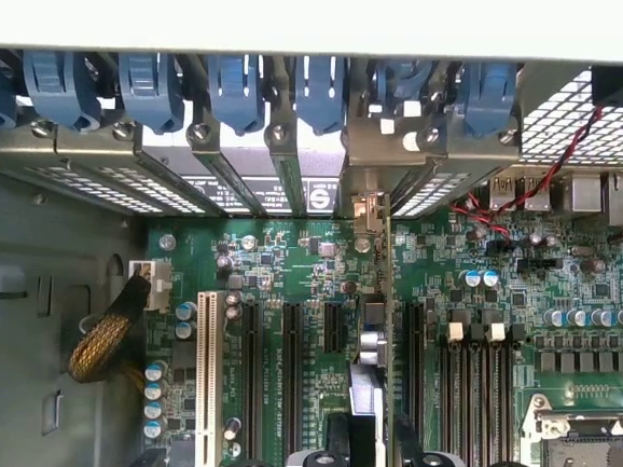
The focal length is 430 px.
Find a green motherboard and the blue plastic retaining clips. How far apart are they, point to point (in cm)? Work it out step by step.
Green motherboard: at (281, 270), depth ≈ 22.0 cm
Blue plastic retaining clips: at (236, 92), depth ≈ 9.5 cm
Difference across the image ≈ 4.2 cm
Depth difference = 22.0 − 9.5 = 12.5 cm
Distance = √(difference across the image² + depth difference²) = √(4.2² + 12.5²) = 13.2 cm
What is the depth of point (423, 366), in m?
0.216
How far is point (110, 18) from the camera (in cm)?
6.8
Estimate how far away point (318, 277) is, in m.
0.221
